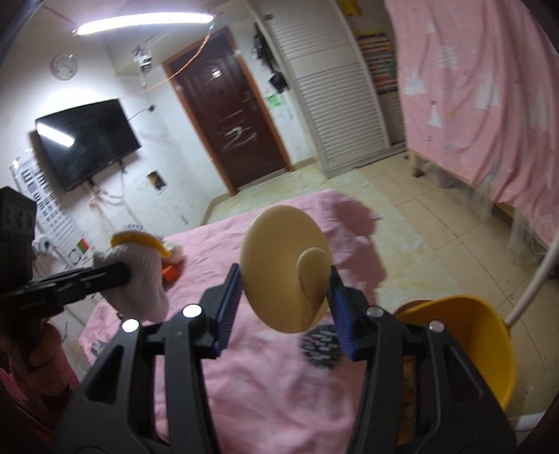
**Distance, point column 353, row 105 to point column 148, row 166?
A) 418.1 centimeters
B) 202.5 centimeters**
B

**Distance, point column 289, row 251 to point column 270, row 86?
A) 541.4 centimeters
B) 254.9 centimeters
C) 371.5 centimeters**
B

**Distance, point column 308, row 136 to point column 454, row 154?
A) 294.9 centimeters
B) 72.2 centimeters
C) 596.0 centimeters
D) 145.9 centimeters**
D

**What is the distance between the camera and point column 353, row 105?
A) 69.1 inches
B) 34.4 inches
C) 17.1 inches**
A

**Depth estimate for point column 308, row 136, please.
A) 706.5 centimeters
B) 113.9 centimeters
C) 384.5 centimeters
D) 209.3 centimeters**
D

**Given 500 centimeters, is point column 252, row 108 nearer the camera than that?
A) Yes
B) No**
A

